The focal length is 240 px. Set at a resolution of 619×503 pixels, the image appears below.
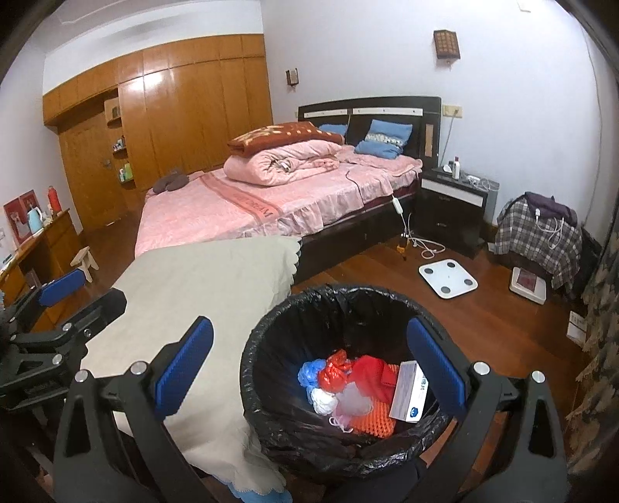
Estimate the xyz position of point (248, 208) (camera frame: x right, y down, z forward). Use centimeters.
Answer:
(-30.1, -22.1, 112.1)

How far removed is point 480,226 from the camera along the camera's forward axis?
1.160 meters

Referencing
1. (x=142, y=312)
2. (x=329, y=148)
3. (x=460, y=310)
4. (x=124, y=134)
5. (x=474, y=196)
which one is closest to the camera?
(x=142, y=312)

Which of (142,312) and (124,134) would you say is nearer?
(142,312)

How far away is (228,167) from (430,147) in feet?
5.059

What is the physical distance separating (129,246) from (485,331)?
123.43 inches

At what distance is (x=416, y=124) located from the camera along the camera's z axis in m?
1.532

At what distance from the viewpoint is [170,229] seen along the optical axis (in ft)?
3.315

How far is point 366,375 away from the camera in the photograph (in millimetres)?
393

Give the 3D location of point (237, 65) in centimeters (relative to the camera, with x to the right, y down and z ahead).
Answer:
(-110.4, -284.3, 260.5)

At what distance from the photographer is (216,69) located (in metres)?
2.479

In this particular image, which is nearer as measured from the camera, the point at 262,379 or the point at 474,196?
the point at 262,379

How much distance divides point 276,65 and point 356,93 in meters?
1.726

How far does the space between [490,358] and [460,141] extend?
145.2 cm

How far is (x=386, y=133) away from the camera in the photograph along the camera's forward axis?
1662 millimetres

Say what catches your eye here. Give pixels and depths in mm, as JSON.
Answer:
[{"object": "pink bed", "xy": [252, 201], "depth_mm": 1191}, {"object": "beige-clothed table", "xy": [201, 286], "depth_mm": 537}, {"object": "black-lined trash bin", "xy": [341, 310], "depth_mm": 440}]

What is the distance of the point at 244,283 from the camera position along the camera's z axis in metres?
0.537

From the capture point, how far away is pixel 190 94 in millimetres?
2466
